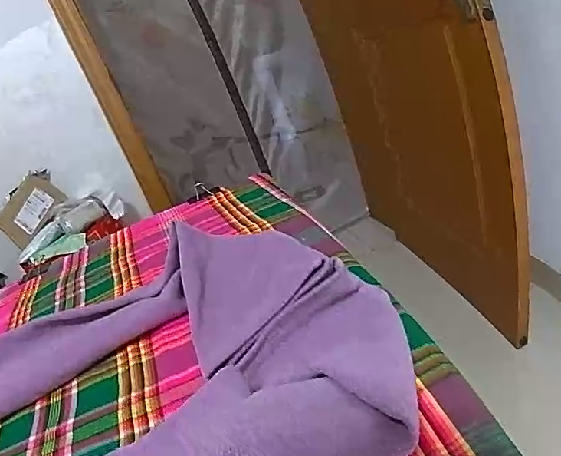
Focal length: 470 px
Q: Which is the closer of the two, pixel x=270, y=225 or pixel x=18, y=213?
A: pixel x=270, y=225
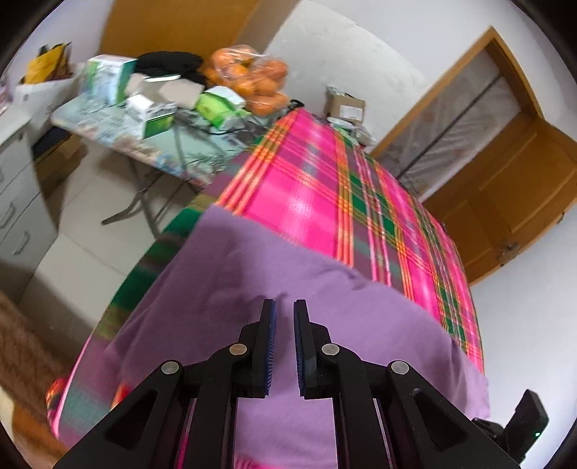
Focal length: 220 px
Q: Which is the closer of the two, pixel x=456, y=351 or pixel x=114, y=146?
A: pixel x=456, y=351
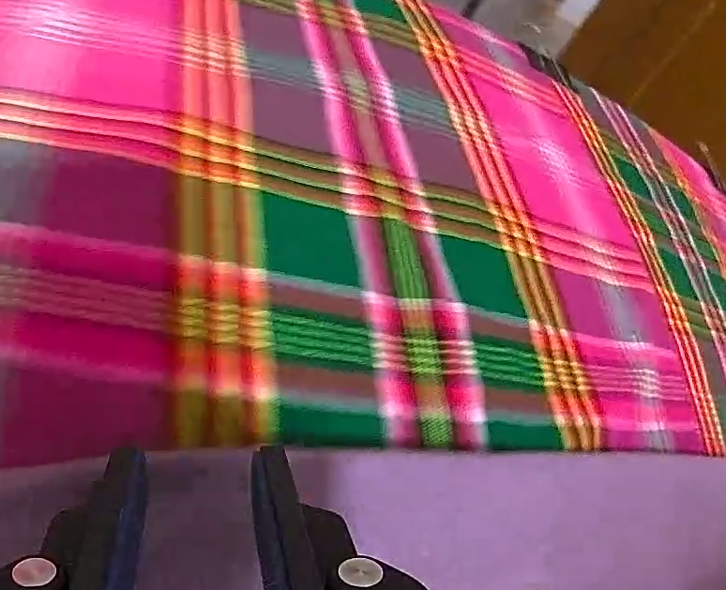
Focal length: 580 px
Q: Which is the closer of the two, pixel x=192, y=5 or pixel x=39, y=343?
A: pixel x=39, y=343
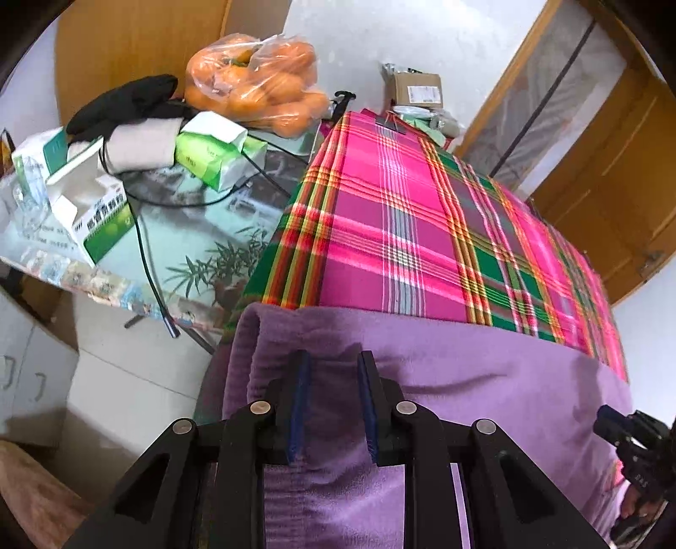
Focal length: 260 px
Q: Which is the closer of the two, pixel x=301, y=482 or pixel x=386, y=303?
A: pixel x=301, y=482
